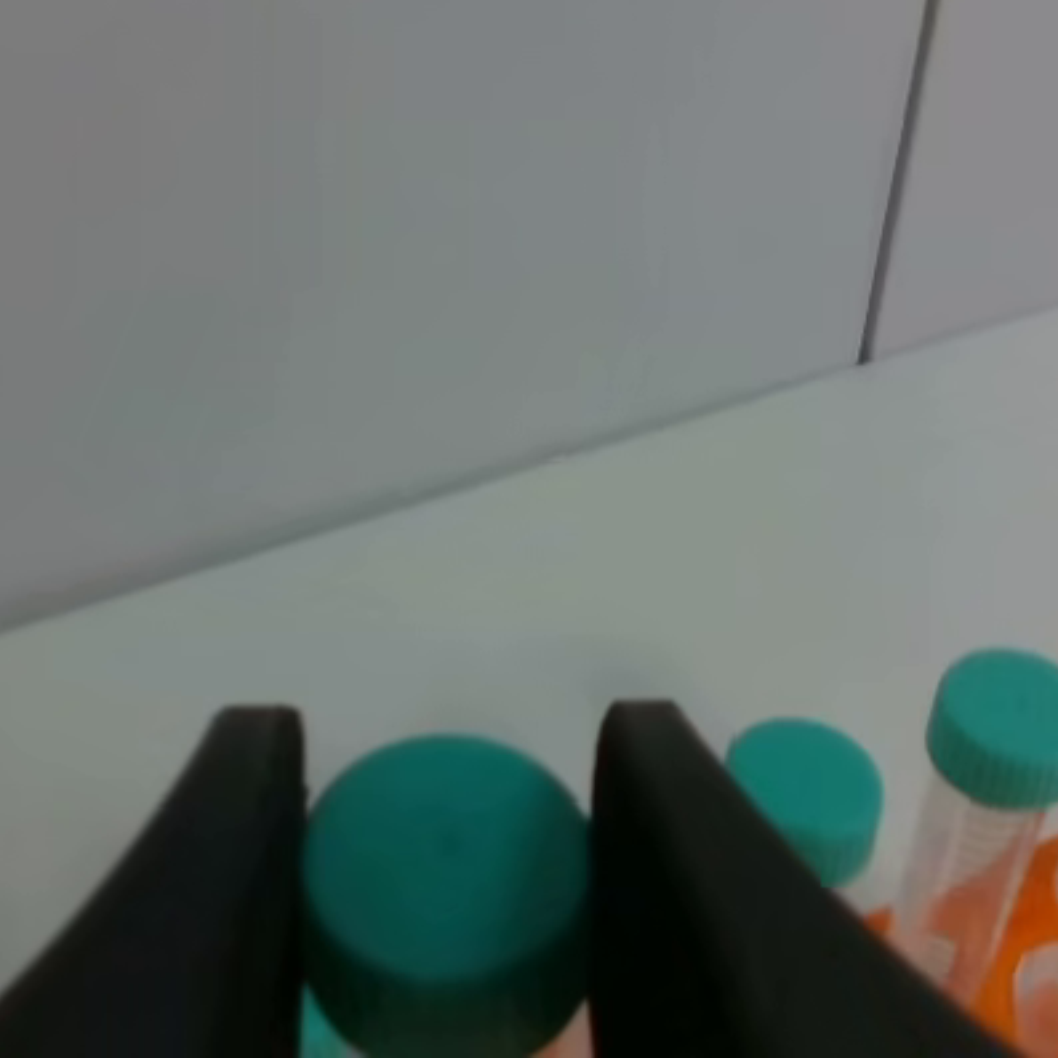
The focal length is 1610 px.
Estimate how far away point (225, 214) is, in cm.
37.7
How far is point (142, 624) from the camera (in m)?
0.417
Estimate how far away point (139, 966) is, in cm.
8.6
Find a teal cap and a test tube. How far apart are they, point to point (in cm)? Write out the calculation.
Teal cap: pixel (443, 846), depth ~ 10.8 cm
Test tube: pixel (806, 771), depth ~ 21.4 cm
Difference in the image plane ~ 5.3 cm
Depth difference = 21.4 - 10.8 = 10.6 cm
Straight-line distance = sqrt(difference in the image plane**2 + depth difference**2) = sqrt(5.3**2 + 10.6**2) = 11.9 cm
